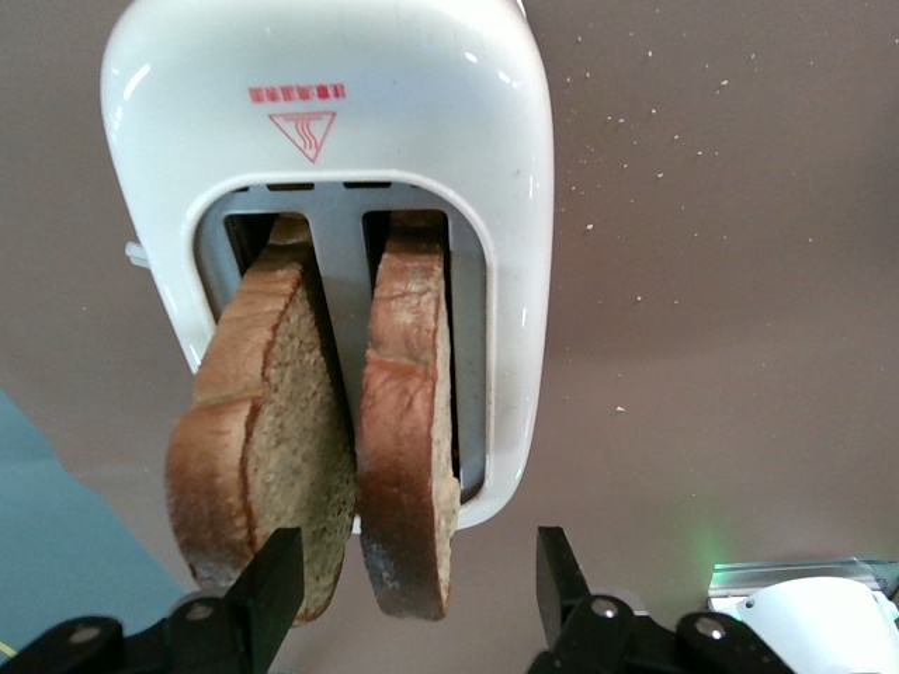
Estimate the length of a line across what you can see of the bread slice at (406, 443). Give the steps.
Real size ≈ 11.3 cm
Opposite edges: (402, 228), (411, 616)
Size in pixels = sqrt((411 - 402)^2 + (616 - 228)^2) = 388 px
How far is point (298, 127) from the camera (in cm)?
13.9
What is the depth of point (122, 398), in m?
0.42
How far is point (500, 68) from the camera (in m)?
0.13
